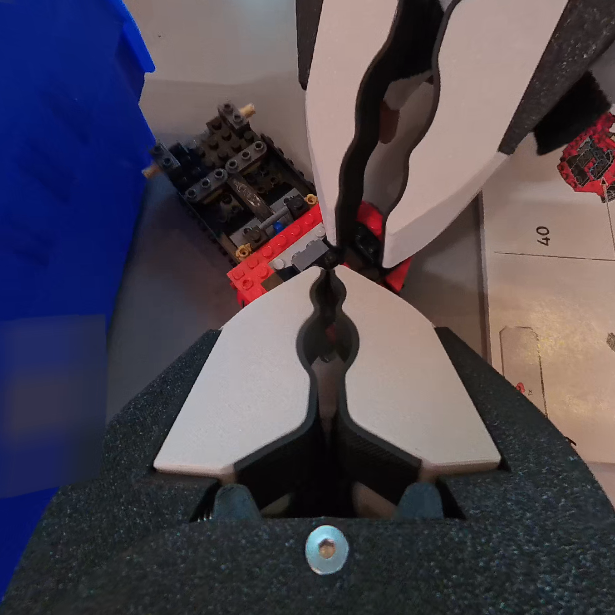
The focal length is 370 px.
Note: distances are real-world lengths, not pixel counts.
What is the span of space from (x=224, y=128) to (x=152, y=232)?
0.206ft

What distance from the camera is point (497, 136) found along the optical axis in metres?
0.096

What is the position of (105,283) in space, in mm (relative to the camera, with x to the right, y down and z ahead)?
(-84, -11, 158)

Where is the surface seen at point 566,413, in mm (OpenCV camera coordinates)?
(110, 44, 149)

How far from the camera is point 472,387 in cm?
7.7

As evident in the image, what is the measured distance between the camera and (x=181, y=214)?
0.188m

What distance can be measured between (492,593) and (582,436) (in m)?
0.137

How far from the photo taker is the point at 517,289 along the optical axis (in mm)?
164

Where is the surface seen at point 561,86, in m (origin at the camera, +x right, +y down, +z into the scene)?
(0.063, -0.055, 0.085)

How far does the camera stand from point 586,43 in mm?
80

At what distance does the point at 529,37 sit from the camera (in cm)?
8.5

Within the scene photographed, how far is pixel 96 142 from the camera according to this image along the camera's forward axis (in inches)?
5.47

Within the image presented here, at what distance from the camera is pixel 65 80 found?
0.383 feet

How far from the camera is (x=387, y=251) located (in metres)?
0.130
